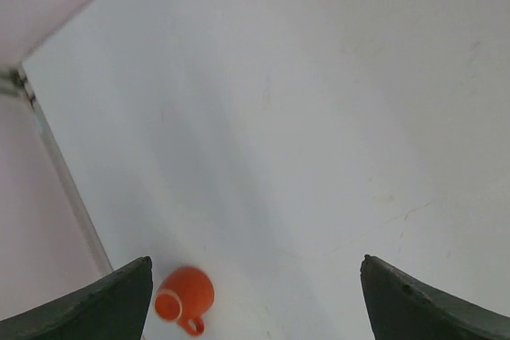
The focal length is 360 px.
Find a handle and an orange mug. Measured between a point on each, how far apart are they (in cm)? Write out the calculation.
Handle: at (198, 330), depth ≈ 43.8 cm
Orange mug: at (186, 295), depth ≈ 39.8 cm
Gap across the image ≈ 5.2 cm
Depth gap = 43.8 - 39.8 = 4.0 cm
Straight-line distance = sqrt(gap across the image^2 + depth gap^2) = sqrt(5.2^2 + 4.0^2) = 6.6 cm
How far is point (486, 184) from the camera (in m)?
0.33
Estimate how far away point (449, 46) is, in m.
0.33
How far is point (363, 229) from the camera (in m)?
0.37
